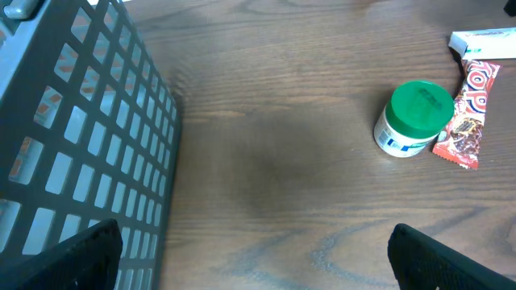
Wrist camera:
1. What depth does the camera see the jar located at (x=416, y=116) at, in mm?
286 mm
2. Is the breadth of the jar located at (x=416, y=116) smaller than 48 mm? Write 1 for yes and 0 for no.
0
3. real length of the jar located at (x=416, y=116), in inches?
3.9 in
